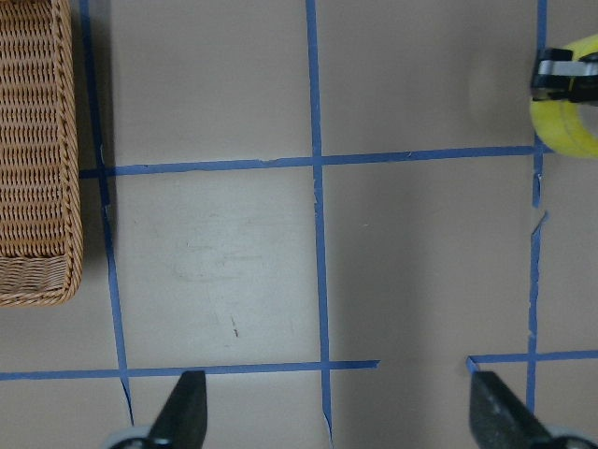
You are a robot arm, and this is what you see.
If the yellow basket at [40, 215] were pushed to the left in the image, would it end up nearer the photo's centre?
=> No
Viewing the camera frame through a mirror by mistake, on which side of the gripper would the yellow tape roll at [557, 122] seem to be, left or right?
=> Left
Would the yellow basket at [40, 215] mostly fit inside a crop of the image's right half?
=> No
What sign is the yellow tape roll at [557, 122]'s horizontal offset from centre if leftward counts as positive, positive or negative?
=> Negative
